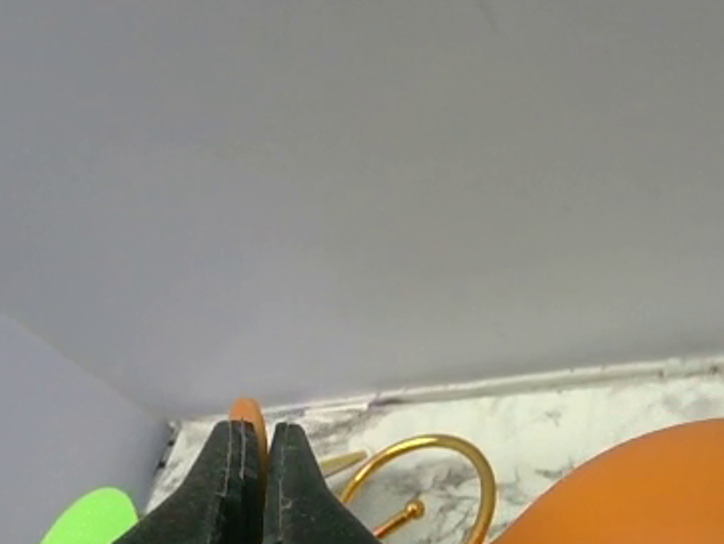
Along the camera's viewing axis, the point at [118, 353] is 84.9 centimeters out.
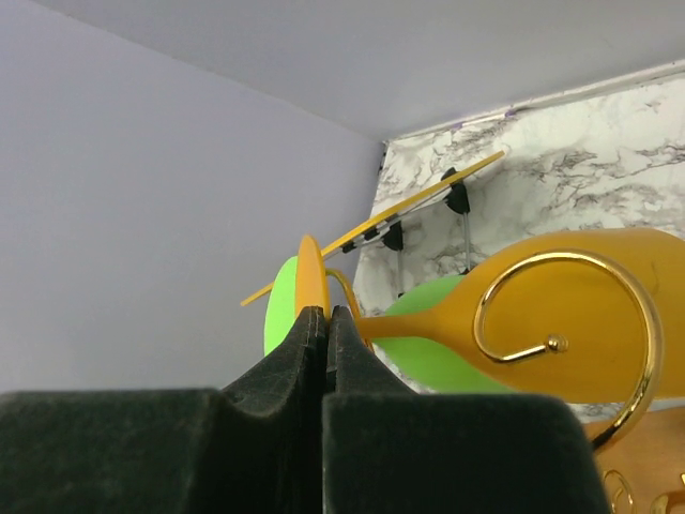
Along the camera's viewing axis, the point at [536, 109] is 54.8 centimeters out.
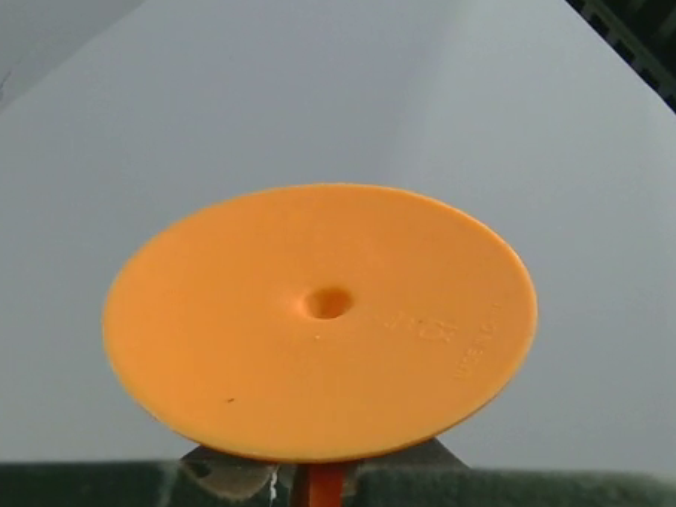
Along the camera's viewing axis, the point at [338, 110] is 63.7 centimeters out.
